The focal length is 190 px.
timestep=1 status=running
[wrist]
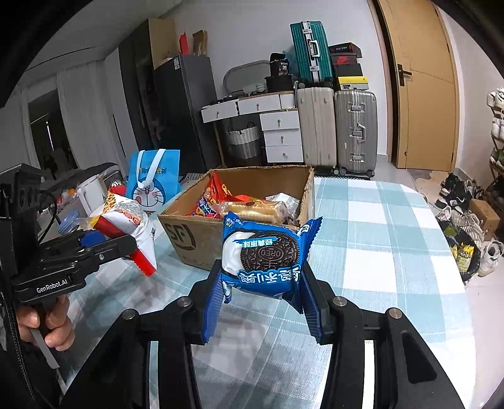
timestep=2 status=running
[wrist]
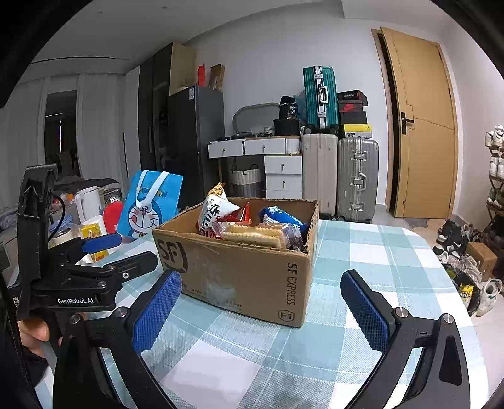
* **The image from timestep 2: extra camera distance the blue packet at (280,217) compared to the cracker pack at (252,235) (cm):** 5
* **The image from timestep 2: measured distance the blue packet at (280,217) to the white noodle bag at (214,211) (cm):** 9
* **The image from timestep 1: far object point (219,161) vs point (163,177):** point (219,161)
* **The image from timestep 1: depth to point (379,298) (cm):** 19
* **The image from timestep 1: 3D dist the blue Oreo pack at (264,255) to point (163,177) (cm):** 59
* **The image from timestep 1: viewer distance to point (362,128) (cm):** 131
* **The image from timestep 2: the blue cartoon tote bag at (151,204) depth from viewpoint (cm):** 56
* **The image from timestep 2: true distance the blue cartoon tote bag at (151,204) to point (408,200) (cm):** 225
